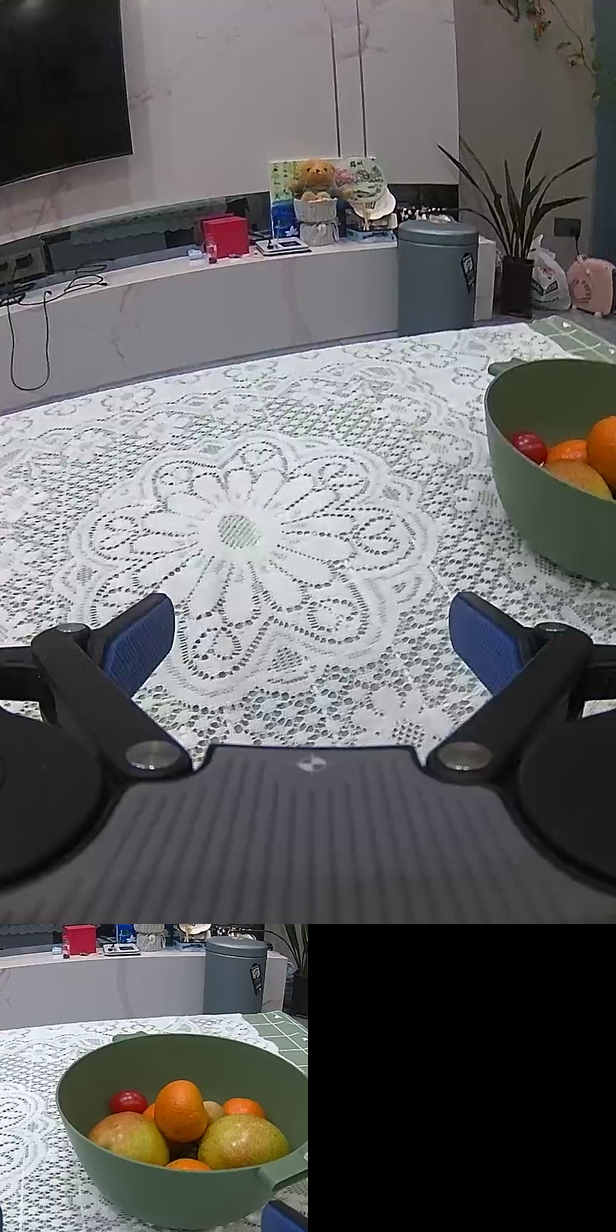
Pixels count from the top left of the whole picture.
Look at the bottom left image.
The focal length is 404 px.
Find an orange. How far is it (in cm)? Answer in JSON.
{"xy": [181, 1111], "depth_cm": 28.8}
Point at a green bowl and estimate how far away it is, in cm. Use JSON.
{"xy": [193, 1068], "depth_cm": 38.3}
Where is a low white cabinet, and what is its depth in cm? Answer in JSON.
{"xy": [32, 993], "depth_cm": 157.9}
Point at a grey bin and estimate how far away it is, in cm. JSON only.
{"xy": [234, 976], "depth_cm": 144.2}
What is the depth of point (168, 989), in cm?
166.9
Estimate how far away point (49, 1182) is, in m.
0.322
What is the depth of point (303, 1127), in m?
0.286
